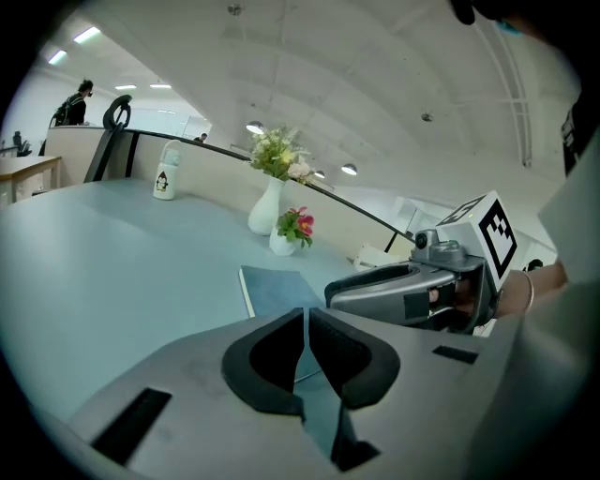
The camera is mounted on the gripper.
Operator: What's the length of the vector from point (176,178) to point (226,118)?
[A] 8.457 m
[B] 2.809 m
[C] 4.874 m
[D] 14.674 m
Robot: C
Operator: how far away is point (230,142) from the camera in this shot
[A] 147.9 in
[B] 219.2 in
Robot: A
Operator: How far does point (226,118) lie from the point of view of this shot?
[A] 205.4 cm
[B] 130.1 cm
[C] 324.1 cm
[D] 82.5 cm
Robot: C
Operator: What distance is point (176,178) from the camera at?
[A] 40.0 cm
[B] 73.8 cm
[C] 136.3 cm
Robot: A
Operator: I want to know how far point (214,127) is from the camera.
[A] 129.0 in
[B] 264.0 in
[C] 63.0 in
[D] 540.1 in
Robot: A
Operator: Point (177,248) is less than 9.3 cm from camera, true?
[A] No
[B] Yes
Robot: A
